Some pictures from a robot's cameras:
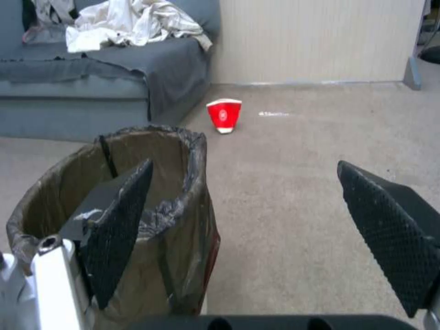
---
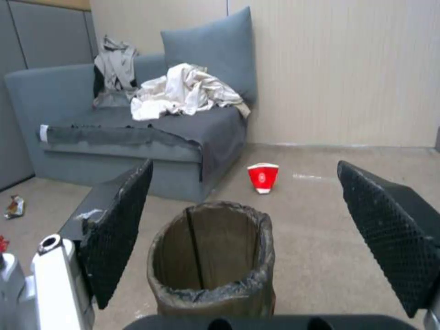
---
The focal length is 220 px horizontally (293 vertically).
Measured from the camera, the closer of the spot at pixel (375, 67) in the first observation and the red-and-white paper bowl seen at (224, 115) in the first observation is the red-and-white paper bowl seen at (224, 115) in the first observation.
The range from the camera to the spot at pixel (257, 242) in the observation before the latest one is 0.532 metres.
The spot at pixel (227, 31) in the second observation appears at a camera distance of 1.410 metres.
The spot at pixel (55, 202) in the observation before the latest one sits 0.319 metres from the camera.
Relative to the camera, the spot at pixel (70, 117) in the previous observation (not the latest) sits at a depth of 1.018 metres.
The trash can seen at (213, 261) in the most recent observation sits 0.569 metres from the camera.
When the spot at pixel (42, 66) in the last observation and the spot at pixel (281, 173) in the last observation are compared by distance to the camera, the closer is the spot at pixel (281, 173) in the last observation.
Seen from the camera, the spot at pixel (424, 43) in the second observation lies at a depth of 1.199 metres.
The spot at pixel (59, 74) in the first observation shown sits 0.918 metres from the camera.
